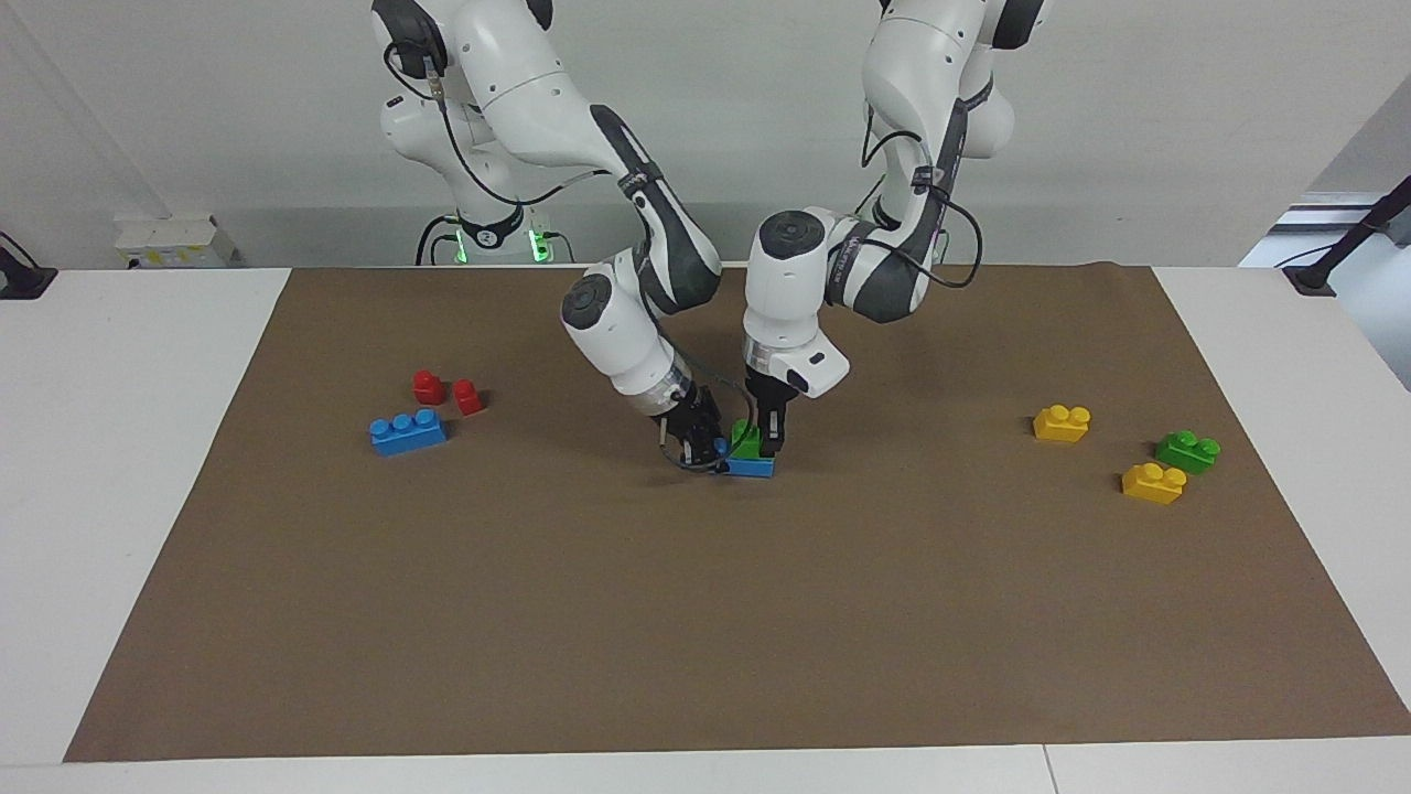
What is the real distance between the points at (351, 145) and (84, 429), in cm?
97.1
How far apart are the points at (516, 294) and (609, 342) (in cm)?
51.0
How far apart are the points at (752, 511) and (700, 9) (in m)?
1.144
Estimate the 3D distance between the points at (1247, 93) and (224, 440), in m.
2.354
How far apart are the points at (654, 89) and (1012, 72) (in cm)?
86.4
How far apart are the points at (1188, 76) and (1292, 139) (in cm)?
44.4
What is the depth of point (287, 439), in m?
1.012
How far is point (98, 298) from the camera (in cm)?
116.7
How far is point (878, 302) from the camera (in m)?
0.746
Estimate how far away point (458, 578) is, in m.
0.896
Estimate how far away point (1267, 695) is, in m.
0.831
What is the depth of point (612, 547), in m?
0.924
